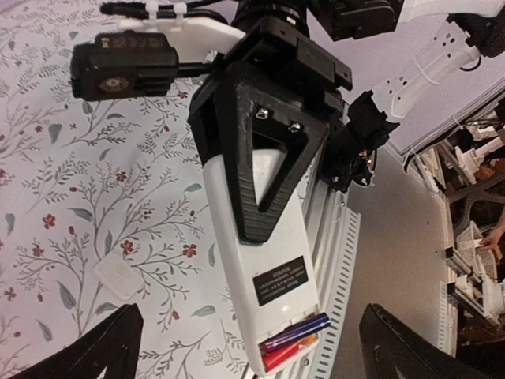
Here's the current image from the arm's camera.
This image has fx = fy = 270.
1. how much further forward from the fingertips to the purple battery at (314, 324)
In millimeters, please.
33 millimeters
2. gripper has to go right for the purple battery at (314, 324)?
Yep
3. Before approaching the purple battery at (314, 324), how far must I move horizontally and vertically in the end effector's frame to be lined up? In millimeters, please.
Right by 38 millimeters, down by 48 millimeters
